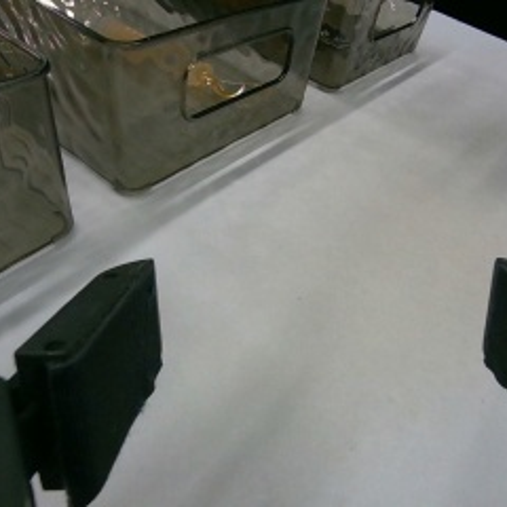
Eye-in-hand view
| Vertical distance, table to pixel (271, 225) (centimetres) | 0.0 |
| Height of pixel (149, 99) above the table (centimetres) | 5.1 |
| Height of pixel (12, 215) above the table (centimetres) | 2.6 |
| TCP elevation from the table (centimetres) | 7.3 |
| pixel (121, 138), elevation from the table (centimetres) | 3.4 |
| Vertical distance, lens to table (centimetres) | 15.6 |
